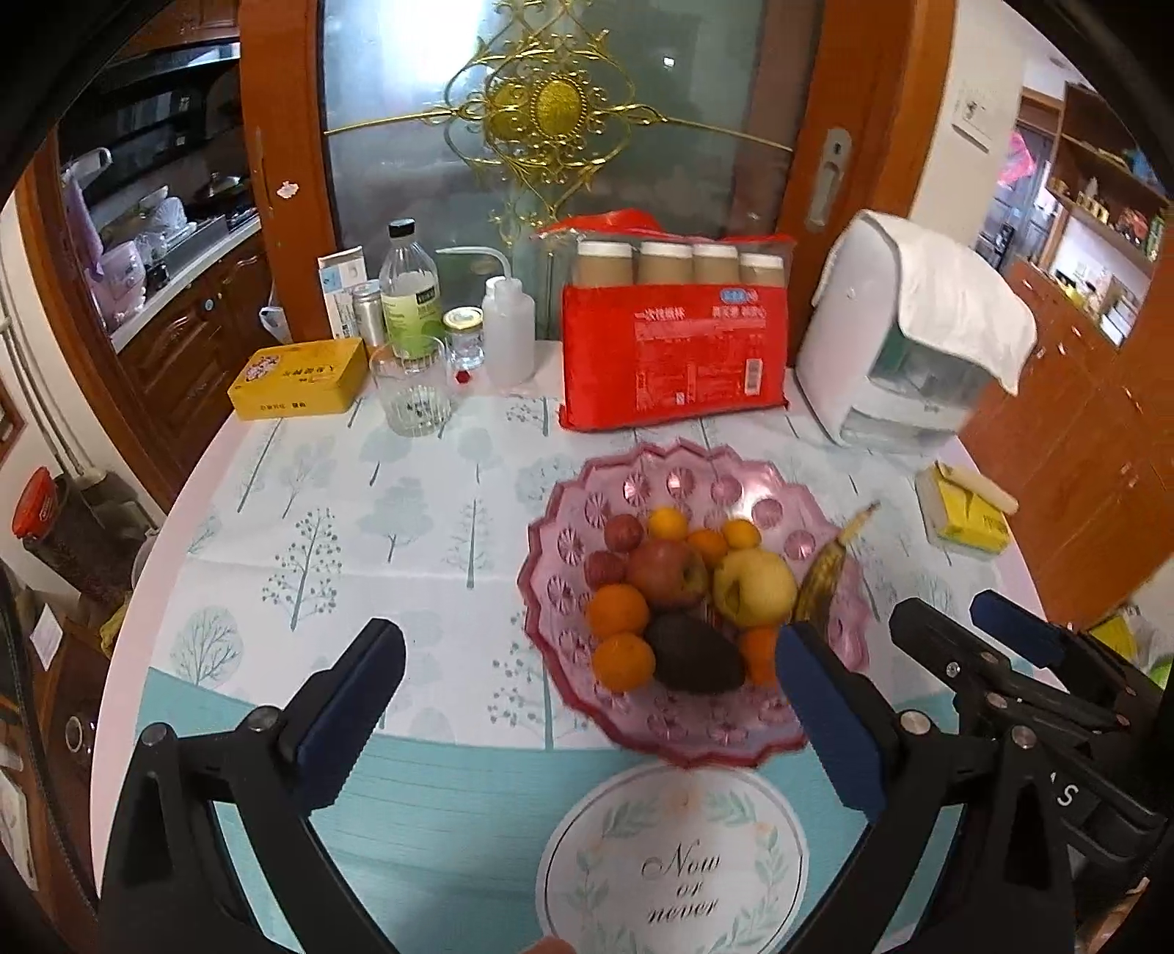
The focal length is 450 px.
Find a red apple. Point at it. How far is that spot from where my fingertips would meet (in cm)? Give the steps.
Where the fingertips would meet: pixel (583, 615), depth ≈ 13.1 cm
Red apple: pixel (666, 571), depth ≈ 32.7 cm
Forward = object depth - fingertip depth = 32.7 - 13.1 = 19.6 cm
Right of the fingertips ≈ 6.1 cm
Down from the fingertips ≈ 2.0 cm
Straight-line distance = √(forward² + right² + down²) = √(19.6² + 6.1² + 2.0²) = 20.6 cm
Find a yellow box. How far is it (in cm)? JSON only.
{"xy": [307, 379], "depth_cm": 45.9}
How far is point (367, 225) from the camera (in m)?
0.483
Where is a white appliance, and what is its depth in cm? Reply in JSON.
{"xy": [878, 389], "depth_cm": 42.6}
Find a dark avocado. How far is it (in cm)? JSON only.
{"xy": [698, 660], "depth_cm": 28.7}
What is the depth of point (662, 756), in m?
0.234
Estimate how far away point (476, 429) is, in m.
0.488
